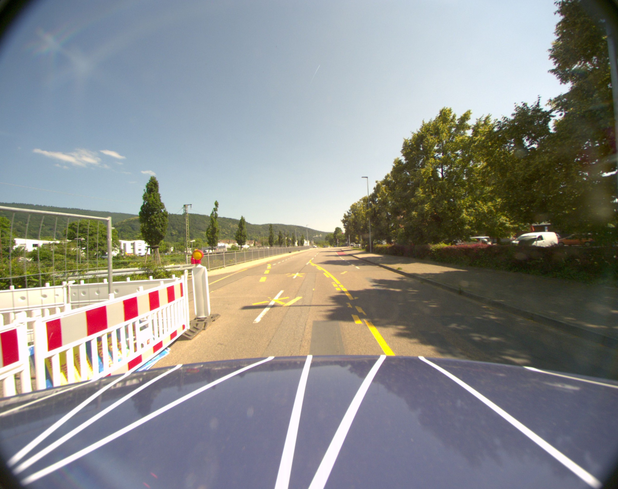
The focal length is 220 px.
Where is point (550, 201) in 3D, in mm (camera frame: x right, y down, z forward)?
(7529, -1416, 6810)

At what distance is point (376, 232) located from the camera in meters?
28.4

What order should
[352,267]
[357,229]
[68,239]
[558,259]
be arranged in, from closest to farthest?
1. [558,259]
2. [352,267]
3. [357,229]
4. [68,239]

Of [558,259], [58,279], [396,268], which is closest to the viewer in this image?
[558,259]

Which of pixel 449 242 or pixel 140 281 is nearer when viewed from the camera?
pixel 140 281

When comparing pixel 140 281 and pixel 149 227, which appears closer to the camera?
pixel 140 281

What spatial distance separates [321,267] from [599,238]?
12.5 m

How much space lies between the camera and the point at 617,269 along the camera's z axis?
5.12 meters

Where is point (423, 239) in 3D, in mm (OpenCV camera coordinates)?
(10025, -641, 19167)

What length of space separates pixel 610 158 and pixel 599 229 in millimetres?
4108

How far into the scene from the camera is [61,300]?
382 cm

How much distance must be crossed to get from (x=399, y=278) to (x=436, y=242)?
388 inches

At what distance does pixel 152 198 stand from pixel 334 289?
483 inches

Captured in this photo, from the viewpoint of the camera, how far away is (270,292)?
8.00 m

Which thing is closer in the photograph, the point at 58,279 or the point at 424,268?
the point at 58,279

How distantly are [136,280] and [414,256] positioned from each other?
662 inches

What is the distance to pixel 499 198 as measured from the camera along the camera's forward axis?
8.65 metres

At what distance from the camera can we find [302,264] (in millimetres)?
18800

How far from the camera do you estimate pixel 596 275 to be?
5474 mm

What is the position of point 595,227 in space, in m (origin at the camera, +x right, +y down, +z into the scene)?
(9.69, -0.65, 7.38)

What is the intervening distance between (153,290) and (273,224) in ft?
125

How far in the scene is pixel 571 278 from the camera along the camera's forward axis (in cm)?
605

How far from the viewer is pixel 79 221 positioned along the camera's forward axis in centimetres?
7776
